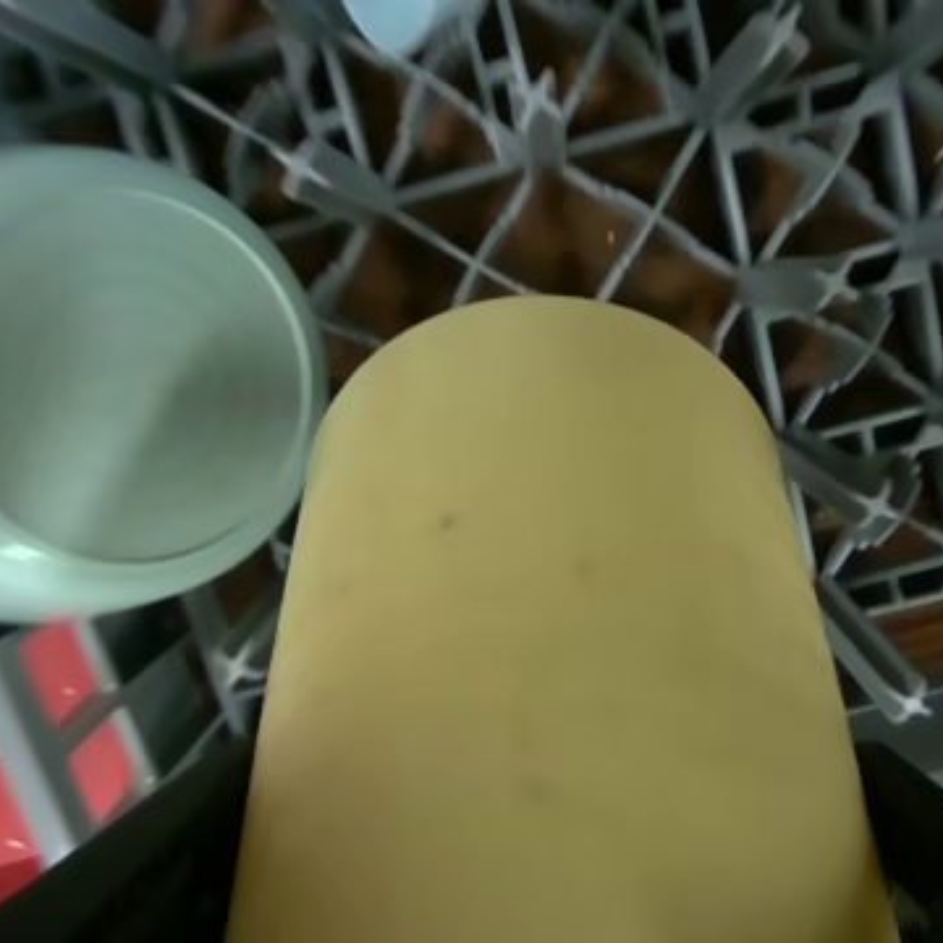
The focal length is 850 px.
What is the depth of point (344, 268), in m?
0.261
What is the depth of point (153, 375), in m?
0.184
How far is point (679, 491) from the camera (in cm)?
8.9
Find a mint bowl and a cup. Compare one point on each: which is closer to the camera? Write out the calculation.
Mint bowl: at (37, 381), depth ≈ 16.7 cm
Cup: at (540, 629), depth ≈ 7.7 cm
Compare the depths: 7.7 < 16.7
Closer to the camera: cup
